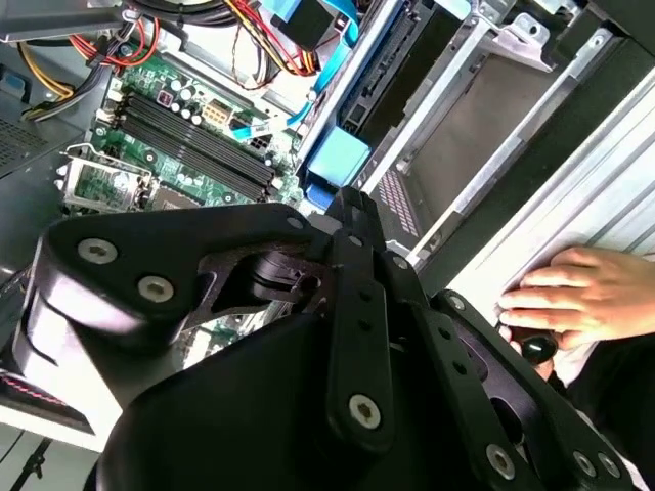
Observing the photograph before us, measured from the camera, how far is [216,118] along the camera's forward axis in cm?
32.0

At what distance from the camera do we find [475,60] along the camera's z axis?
12.44 inches

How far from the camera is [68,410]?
0.302 metres

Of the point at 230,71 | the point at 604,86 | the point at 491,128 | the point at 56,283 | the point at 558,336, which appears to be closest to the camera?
the point at 56,283

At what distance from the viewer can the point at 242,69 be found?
319mm

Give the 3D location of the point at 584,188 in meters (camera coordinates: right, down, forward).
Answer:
(0.244, -0.052, 0.377)

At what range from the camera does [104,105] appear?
1.026 feet

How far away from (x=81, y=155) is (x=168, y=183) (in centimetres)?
7.1

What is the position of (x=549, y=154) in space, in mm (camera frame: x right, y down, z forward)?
(101, -40, 182)

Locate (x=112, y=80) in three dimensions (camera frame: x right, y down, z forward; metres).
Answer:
(-0.168, -0.128, 0.314)

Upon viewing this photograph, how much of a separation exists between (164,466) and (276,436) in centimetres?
1.7

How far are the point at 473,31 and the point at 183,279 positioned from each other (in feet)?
0.547

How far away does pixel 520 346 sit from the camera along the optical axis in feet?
1.369

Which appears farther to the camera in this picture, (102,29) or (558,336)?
(558,336)

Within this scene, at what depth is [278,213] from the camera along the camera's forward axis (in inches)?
4.49

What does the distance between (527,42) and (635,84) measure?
0.152 ft

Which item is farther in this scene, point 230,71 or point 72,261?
point 230,71

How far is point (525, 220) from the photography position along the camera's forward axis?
1.300 ft

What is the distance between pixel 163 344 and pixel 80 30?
249 mm

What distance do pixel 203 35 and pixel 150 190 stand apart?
0.141m

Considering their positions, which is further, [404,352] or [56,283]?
[404,352]

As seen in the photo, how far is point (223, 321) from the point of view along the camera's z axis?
44.8 centimetres

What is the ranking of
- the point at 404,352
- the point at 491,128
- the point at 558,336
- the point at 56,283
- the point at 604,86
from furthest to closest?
the point at 558,336
the point at 491,128
the point at 604,86
the point at 404,352
the point at 56,283
